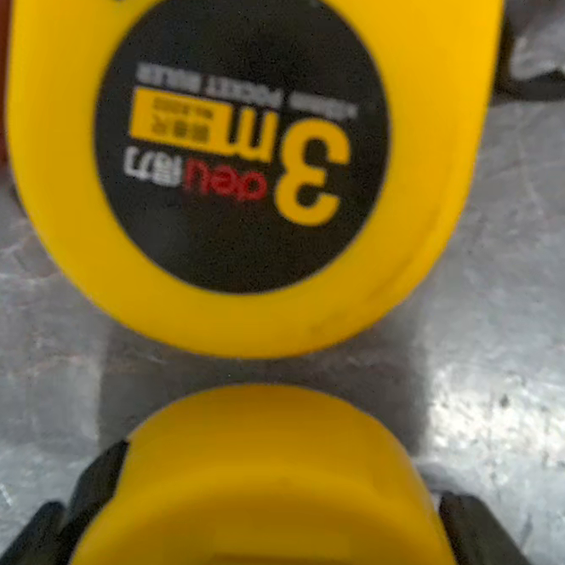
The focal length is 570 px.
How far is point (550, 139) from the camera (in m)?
0.09
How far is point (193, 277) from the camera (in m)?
0.07
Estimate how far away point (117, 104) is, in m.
0.07
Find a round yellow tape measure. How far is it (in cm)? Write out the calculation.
Location: (257, 26)
Opposite edges: (10, 75), (474, 156)
Size in pixels = sqrt((474 - 10)^2 + (156 - 75)^2) = 471 px
Real size ≈ 5.5 cm
Depth = focal length * real size / size in pixels = 570 * 5.5 / 471 = 6.7 cm
